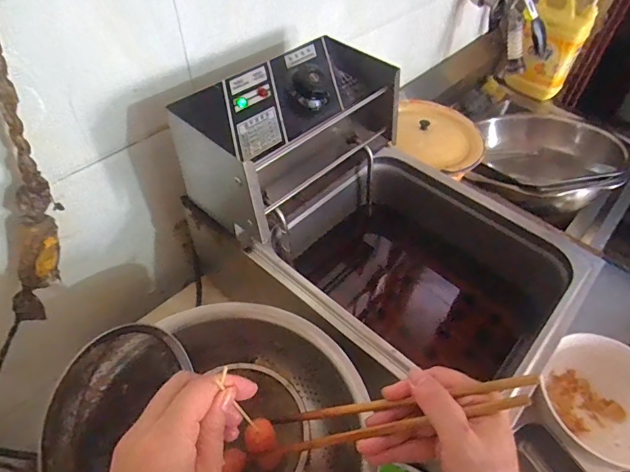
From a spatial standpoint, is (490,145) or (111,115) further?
(490,145)

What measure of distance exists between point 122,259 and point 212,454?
420 millimetres

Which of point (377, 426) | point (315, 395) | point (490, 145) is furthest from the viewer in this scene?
point (490, 145)

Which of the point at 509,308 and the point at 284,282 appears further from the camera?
the point at 509,308

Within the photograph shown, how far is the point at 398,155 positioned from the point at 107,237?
40.6 cm

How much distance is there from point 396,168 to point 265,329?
308 millimetres

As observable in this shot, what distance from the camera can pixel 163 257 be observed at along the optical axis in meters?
0.655

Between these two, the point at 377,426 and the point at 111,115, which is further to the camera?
the point at 111,115

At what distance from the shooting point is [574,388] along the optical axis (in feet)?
1.760

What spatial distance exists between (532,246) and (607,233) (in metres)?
0.461

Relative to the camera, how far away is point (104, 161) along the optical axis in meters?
0.495

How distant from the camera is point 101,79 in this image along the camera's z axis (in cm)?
44.5

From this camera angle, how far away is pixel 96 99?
1.482ft

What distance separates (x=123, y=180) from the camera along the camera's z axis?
0.527 m

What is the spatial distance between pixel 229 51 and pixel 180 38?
0.074 meters

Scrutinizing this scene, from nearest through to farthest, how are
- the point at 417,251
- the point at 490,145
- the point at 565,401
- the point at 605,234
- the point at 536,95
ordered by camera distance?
1. the point at 565,401
2. the point at 417,251
3. the point at 605,234
4. the point at 490,145
5. the point at 536,95

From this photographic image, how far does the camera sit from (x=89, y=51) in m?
0.423

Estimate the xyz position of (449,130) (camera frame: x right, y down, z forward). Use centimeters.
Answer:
(24.9, -19.4, 77.5)

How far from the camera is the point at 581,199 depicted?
0.827 m

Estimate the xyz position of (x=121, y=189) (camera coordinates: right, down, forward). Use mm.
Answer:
(-236, -58, 532)

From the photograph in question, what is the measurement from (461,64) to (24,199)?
3.795 feet

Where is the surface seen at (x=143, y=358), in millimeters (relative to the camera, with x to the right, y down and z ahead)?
(-166, 119, 421)

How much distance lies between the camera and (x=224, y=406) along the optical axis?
26.4 cm
